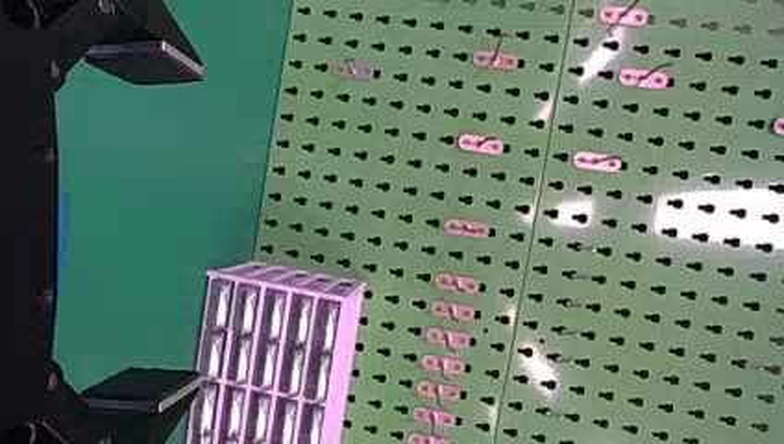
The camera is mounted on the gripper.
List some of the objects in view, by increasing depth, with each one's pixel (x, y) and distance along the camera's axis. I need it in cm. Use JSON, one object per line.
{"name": "pink drawer organizer", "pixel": [278, 343], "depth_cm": 59.7}
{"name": "pink plastic hook plate", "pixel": [635, 78], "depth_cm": 67.1}
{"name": "pink plastic hook plate", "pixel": [583, 160], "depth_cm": 68.5}
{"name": "green pegboard", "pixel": [559, 222], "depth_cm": 69.2}
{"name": "pink plastic hook plate", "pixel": [490, 60], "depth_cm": 69.7}
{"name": "pink plastic hook plate", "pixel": [485, 145], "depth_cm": 69.8}
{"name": "pink plastic hook plate", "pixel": [453, 226], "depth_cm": 71.2}
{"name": "pink plastic hook plate", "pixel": [457, 311], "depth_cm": 71.5}
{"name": "pink plastic hook plate", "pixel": [450, 282], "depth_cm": 71.6}
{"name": "pink plastic hook plate", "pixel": [437, 335], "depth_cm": 72.0}
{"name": "pink plastic hook plate", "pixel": [444, 365], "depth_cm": 72.0}
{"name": "pink plastic hook plate", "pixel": [442, 419], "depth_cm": 72.3}
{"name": "pink plastic hook plate", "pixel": [428, 389], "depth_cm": 72.5}
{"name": "pink plastic hook plate", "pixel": [348, 69], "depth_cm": 72.5}

